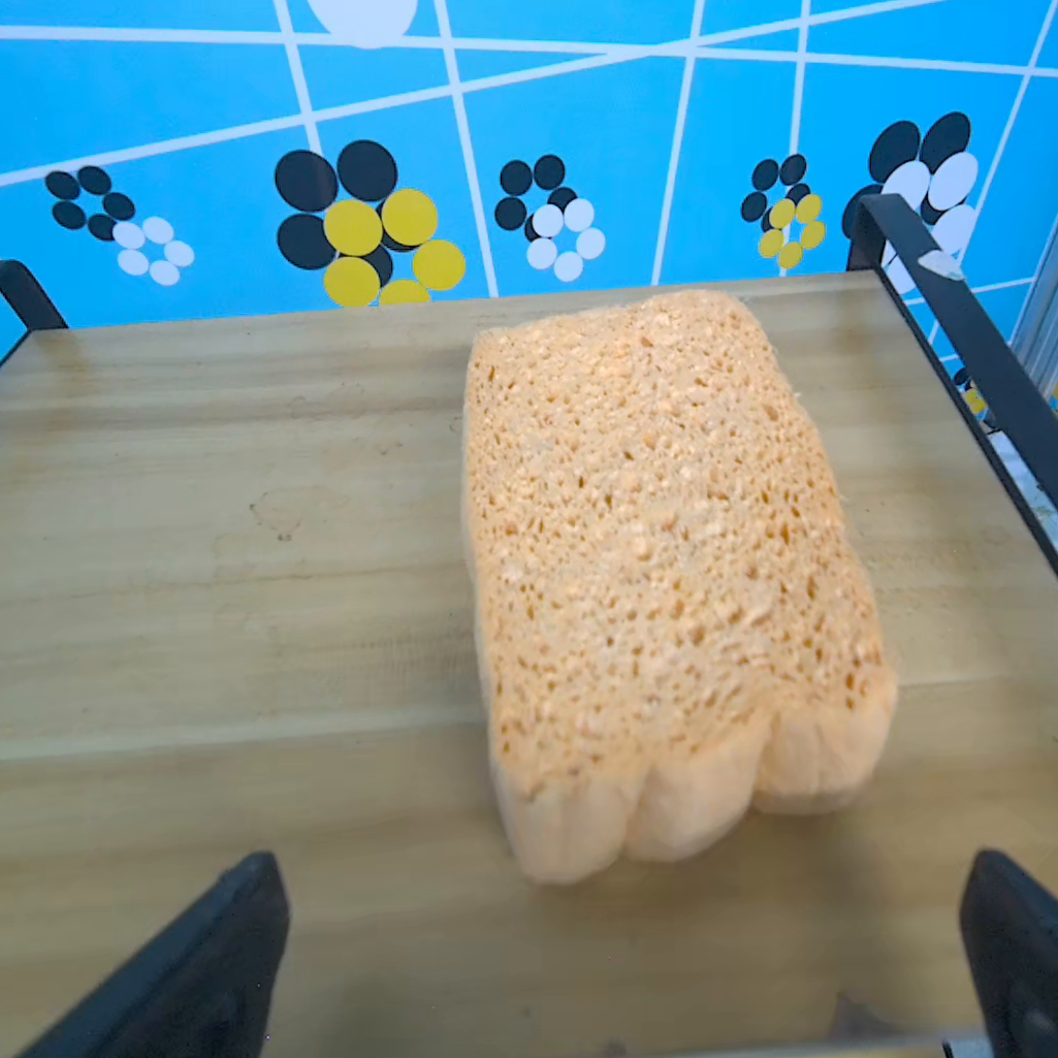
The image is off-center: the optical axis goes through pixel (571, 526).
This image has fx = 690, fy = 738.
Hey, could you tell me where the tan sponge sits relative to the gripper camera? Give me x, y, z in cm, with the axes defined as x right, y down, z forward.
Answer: (1.0, 2.7, 10.5)
